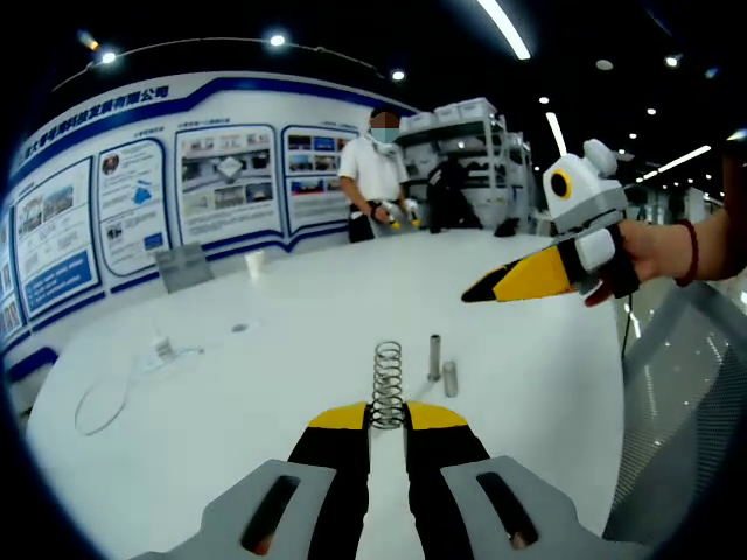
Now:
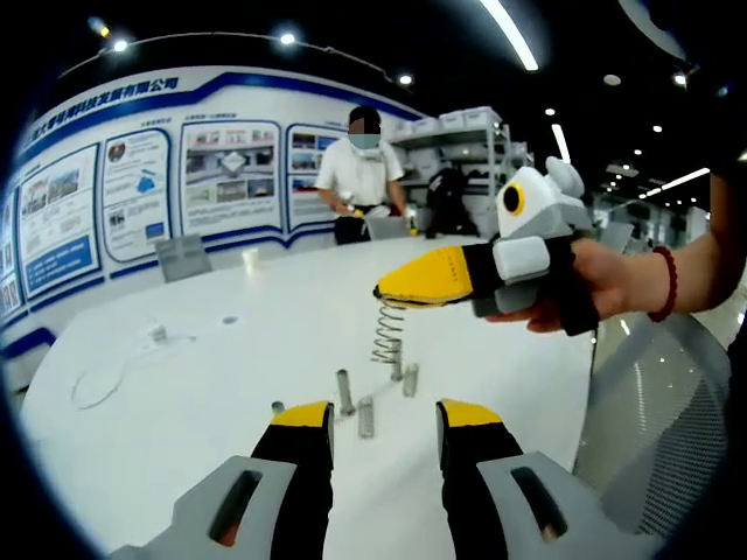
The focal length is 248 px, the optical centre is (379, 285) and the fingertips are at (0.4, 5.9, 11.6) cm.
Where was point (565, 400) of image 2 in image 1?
[604, 384]
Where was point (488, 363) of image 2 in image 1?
[525, 353]
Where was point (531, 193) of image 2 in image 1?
[576, 177]
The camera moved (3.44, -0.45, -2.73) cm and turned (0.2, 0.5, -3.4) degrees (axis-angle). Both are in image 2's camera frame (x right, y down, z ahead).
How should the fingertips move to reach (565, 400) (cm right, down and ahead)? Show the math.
In image 1: (604, 384)
Lens distortion: too large to triangulate
Depth ≈ 22.0 cm
Right of the camera ≈ 23.3 cm
Down from the camera ≈ 14.4 cm
Offset = (right, down, depth) - fingertips = (23.3, 14.4, 22.0) - (0.4, 5.9, 11.6) = (22.9, 8.5, 10.4) cm
If I closed now, would that point be between the fingertips? no
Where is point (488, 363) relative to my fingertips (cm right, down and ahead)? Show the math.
In image 1: (525, 353)
Lens distortion: too large to triangulate
Depth ≈ 32.2 cm
Right of the camera ≈ 15.7 cm
Down from the camera ≈ 11.3 cm
Offset = (right, down, depth) - fingertips = (15.7, 11.3, 32.2) - (0.4, 5.9, 11.6) = (15.3, 5.4, 20.6) cm
If I closed now, would that point be between the fingertips? no
